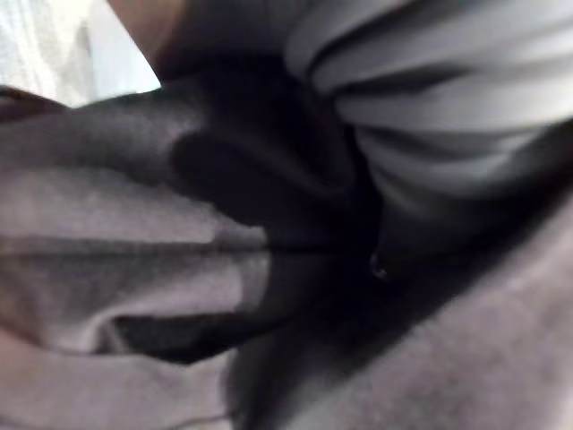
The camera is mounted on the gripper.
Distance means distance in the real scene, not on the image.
The Euclidean distance from the point at 123,243 to the point at 243,289 measures three centimetres.
The depth at the point at 260,46 is seven centimetres.
Seen from the camera, the point at 9,170 lies at a depth of seven centimetres.
